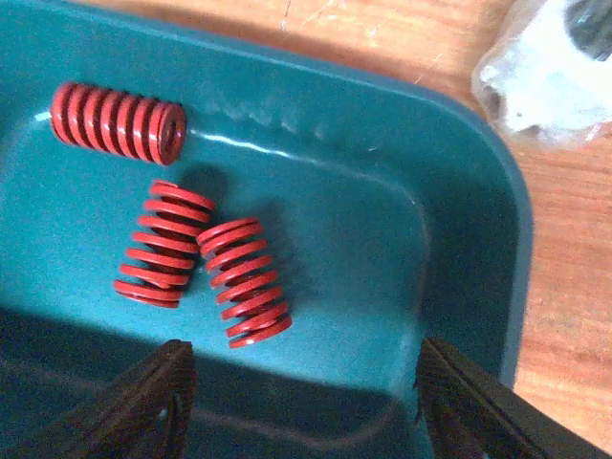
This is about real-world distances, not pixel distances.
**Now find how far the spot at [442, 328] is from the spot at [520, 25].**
About 14.5 cm apart.

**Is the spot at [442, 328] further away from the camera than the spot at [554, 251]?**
no

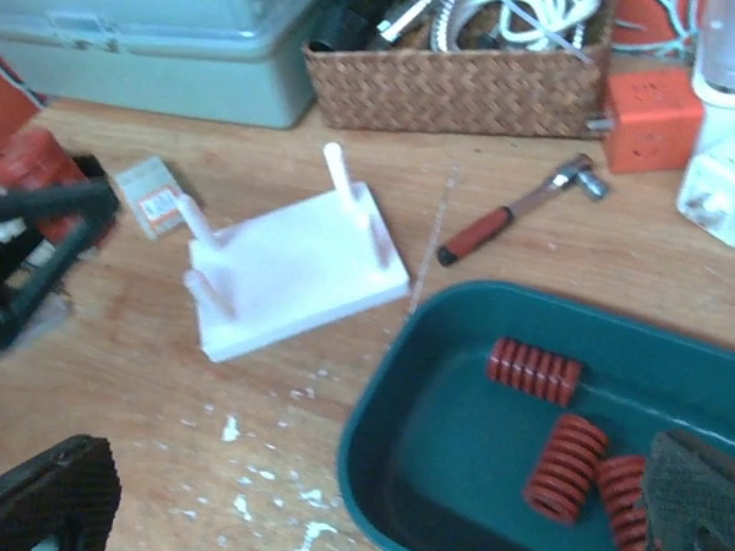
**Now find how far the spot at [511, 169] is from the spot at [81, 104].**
About 53.5 cm apart.

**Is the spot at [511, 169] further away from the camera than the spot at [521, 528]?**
yes

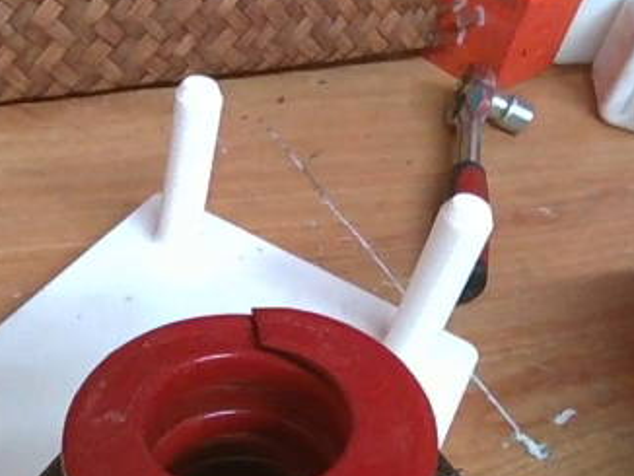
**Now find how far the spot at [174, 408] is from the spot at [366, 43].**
About 32.4 cm apart.

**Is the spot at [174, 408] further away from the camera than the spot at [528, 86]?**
no

